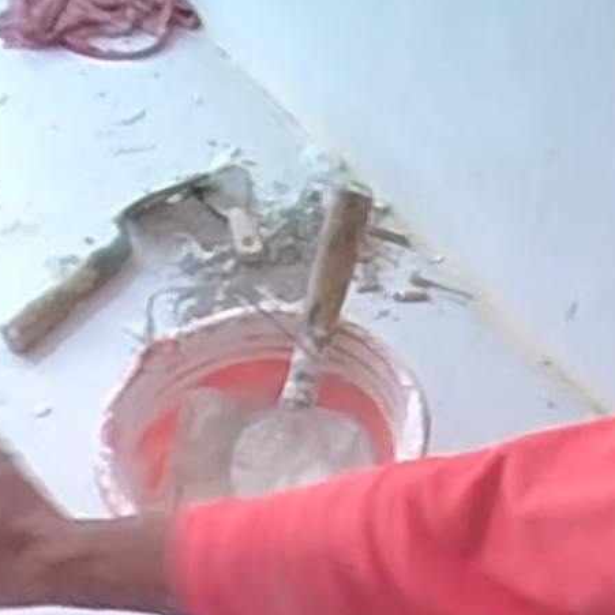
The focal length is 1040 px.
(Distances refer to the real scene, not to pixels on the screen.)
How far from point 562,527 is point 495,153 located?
2.177ft

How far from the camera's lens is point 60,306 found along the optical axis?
1.049 m

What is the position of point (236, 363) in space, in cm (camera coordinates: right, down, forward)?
(-5.8, 4.6, 86.8)

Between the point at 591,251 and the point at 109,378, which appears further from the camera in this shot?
the point at 109,378

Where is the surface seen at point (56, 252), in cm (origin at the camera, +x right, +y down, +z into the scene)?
(-27.0, -5.9, 113.8)

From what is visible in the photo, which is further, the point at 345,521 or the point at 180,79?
the point at 180,79

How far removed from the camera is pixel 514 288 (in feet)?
3.283

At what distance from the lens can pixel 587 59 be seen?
27.08 inches

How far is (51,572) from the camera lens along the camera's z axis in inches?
19.17

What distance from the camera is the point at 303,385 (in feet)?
2.716

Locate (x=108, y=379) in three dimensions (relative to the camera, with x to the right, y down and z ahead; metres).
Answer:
(-0.192, 0.070, 1.025)

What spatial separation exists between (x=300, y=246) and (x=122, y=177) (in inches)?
9.87

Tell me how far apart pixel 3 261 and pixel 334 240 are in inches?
18.90

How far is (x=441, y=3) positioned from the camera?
2.755 ft

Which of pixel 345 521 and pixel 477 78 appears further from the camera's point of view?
pixel 477 78

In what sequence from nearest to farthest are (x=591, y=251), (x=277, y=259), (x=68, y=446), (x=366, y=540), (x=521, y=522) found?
(x=521, y=522) < (x=366, y=540) < (x=591, y=251) < (x=68, y=446) < (x=277, y=259)

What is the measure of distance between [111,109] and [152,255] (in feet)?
0.942

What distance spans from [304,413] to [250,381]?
0.064 m

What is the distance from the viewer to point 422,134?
3.351ft

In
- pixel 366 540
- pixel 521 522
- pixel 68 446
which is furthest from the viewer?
pixel 68 446

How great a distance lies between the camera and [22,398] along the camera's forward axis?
0.997 meters

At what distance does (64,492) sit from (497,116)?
1.737 ft

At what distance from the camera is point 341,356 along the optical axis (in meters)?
0.839
